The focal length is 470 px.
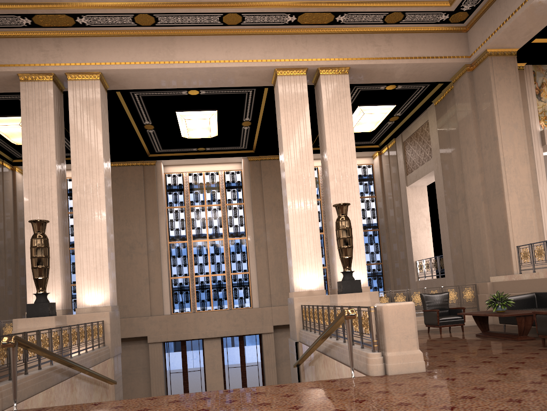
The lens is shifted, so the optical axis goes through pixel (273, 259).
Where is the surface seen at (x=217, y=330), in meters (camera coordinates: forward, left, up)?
(16.68, 2.00, -2.51)

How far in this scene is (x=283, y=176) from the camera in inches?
442

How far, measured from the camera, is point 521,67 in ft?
38.8

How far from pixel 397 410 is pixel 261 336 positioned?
540 inches

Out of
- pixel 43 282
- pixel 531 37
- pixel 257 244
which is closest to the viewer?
pixel 43 282

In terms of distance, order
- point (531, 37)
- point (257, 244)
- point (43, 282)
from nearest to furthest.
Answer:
point (43, 282)
point (531, 37)
point (257, 244)

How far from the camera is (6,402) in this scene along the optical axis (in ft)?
16.8

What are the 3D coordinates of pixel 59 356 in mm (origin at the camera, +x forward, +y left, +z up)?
(6224, 2836, -1274)

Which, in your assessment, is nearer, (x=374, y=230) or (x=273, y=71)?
(x=273, y=71)

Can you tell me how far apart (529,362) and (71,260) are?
15.8 m

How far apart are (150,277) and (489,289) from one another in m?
11.2

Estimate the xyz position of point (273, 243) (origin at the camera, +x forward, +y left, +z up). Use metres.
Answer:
(17.54, 0.01, 0.59)

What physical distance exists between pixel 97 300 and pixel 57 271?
1058 mm

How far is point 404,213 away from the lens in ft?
54.3

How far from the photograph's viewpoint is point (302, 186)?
10943 millimetres

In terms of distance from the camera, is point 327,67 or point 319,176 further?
point 319,176

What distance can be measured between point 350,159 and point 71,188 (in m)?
11.4

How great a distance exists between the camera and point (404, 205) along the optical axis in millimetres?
16502

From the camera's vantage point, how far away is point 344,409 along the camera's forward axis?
13.0 ft

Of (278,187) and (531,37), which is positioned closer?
(531,37)

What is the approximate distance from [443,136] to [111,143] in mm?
10214

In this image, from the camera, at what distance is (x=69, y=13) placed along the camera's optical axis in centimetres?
987

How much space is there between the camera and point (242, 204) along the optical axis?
18.2 m
